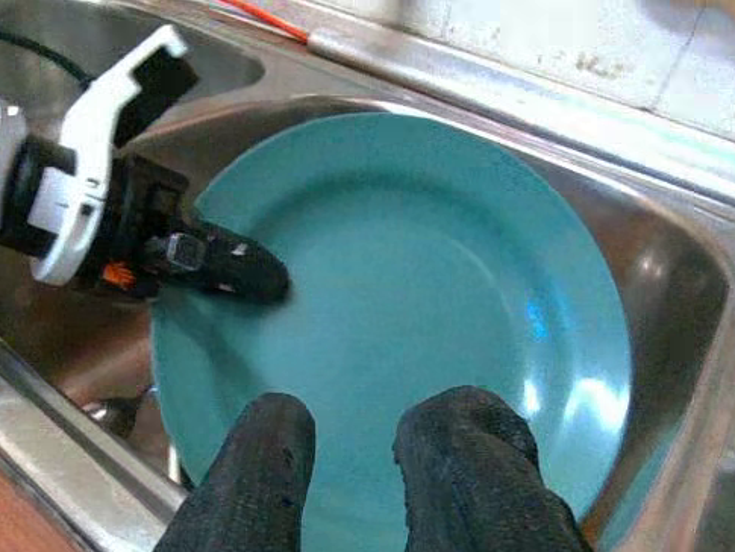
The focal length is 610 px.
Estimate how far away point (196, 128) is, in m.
0.433
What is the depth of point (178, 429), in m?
0.264
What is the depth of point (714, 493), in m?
0.215
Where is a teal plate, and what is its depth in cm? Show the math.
Location: (446, 270)
Opposite edges: (170, 435), (599, 252)
Span in the image = sqrt((599 - 170)^2 + (435 - 252)^2) = 466 px
True span: about 22.4 cm
Depth = focal length * true span / span in the image = 610 * 22.4 / 466 = 29.3 cm
